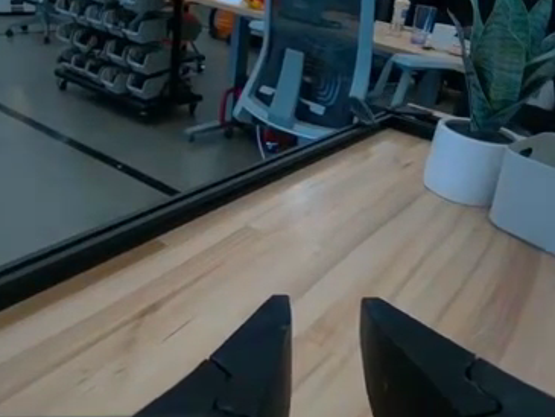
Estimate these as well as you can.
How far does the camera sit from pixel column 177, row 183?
The camera is 2550 mm from pixel column 177, row 183.

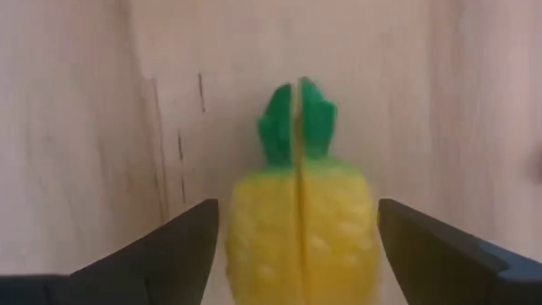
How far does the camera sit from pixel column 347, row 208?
The camera is 83 mm from pixel column 347, row 208.

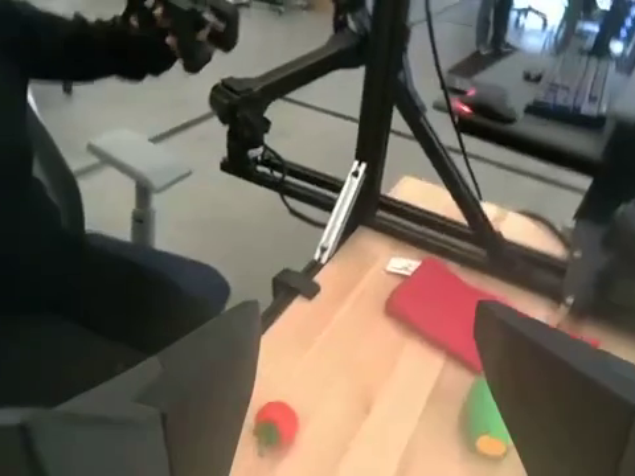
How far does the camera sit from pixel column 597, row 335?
The camera is 517 mm from pixel column 597, row 335.

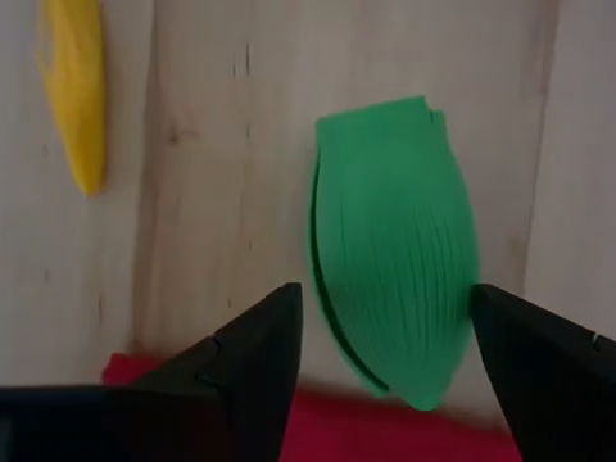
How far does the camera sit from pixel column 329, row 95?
The camera is 145 mm from pixel column 329, row 95.

